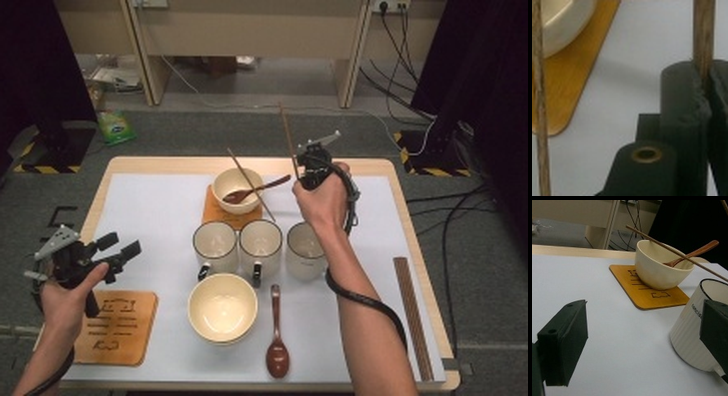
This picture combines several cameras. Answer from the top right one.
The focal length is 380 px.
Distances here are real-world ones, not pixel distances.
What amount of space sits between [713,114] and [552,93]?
0.171 meters

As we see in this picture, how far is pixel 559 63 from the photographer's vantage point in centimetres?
25.0

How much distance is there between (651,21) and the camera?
25.2cm

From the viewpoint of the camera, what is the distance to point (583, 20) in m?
0.216

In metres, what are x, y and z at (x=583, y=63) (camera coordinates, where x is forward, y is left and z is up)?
(0.248, 0.029, 0.022)

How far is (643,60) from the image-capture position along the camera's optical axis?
0.246 metres

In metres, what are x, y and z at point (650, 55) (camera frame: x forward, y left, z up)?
(0.246, -0.014, 0.028)

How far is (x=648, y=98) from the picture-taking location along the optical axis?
0.786ft

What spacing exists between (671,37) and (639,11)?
29mm

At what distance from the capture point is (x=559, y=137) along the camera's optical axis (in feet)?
0.795

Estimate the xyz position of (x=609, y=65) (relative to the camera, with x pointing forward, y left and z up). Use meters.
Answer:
(0.249, 0.012, 0.021)

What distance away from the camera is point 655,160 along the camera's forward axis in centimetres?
7.2

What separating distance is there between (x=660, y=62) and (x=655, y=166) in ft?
0.586

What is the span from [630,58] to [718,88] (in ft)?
0.528

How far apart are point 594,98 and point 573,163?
41 mm

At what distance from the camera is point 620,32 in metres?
0.253

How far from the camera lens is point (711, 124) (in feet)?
0.293

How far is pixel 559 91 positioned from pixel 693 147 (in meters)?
0.177
